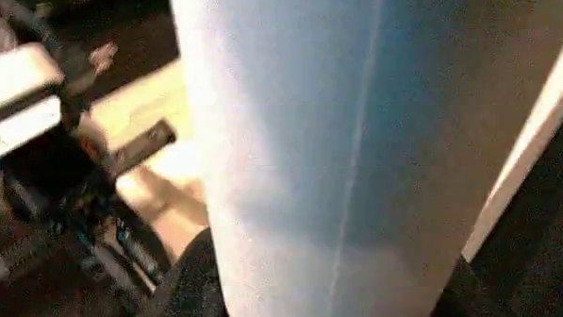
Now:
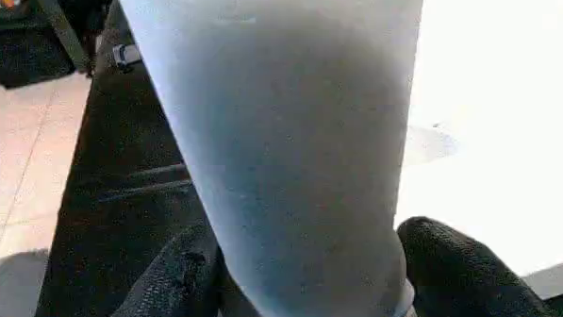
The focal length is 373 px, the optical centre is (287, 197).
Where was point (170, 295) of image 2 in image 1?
on the gripper
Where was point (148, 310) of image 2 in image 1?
on the gripper
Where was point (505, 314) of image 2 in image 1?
on the gripper
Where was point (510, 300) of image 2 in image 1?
on the gripper
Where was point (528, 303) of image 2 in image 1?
on the gripper
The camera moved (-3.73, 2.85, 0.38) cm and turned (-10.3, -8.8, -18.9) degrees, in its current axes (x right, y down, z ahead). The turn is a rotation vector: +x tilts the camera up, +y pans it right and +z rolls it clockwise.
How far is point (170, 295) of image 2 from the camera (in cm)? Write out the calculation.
Same point in image 1: it moves with the camera, so can't triangulate
Depth ~ 7.0 cm
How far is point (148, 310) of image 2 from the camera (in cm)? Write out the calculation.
Same point in image 1: it moves with the camera, so can't triangulate
Depth ~ 6.6 cm
